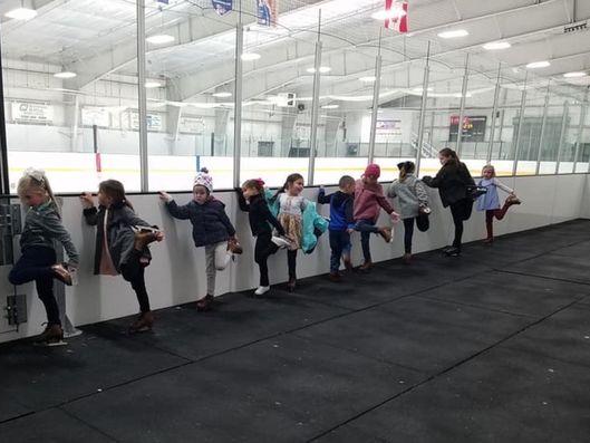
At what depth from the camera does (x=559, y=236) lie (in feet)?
35.3

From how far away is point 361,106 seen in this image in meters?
7.80

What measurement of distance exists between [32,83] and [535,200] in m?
10.1

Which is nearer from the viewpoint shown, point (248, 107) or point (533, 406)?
point (533, 406)

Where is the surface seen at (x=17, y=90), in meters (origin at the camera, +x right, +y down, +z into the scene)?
(-2.54, -1.19, 4.81)

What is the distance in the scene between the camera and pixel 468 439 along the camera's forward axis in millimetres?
2825

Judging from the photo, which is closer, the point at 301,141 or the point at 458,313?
the point at 458,313

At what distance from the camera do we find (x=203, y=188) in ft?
15.8

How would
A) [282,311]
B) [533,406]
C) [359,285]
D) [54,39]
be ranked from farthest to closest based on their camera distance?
[54,39] → [359,285] → [282,311] → [533,406]

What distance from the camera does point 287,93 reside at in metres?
7.67

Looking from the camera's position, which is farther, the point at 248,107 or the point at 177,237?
the point at 248,107

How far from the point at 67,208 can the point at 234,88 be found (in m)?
2.23

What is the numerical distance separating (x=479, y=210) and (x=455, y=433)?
7.13m

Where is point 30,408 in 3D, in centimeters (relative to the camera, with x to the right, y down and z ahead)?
(-148, 105, 296)

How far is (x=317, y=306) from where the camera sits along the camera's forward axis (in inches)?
205

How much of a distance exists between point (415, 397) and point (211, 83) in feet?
14.8

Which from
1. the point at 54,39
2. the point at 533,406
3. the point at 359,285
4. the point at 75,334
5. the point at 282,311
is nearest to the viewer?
the point at 533,406

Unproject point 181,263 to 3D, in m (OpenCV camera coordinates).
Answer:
(-1.10, 0.41, 5.08)

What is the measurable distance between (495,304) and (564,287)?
4.59 ft

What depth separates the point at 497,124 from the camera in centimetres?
1019

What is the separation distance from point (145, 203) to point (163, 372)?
1.72 m

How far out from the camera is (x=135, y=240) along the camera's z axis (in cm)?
414

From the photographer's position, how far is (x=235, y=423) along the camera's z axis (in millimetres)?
2897
